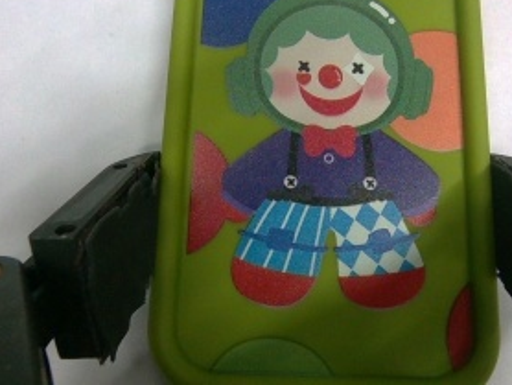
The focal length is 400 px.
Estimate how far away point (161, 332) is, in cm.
7.8
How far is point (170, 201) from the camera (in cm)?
8.3
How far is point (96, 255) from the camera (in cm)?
6.1
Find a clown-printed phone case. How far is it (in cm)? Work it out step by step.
Location: (325, 279)
Edge pixels: (162, 163), (487, 163)
Span in the image = 487 - 162 = 325 px
True span: about 6.9 cm
Distance = focal length * true span / span in the image = 400 * 6.9 / 325 = 8.5 cm
